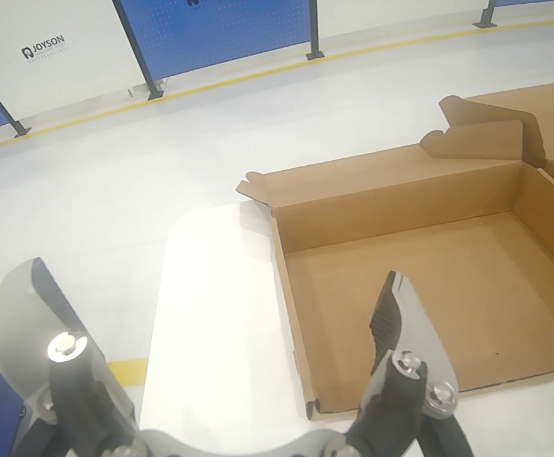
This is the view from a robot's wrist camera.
> What is the Euclidean distance between the point at (206, 109) and the point at (51, 121) (cm)?
180
> The point at (206, 109) and the point at (51, 121): which of them is farther from the lens?
point at (51, 121)
> How far off is the point at (254, 34) from whoever took this picture (cm)?
266
> Does the camera see the point at (70, 74) from a shorter distance than the point at (287, 330)?
no
> Estimate the distance between the camera and the point at (257, 321). Give it in cm.
35
> What's the camera depth reading for the point at (300, 312) (cm)?
34
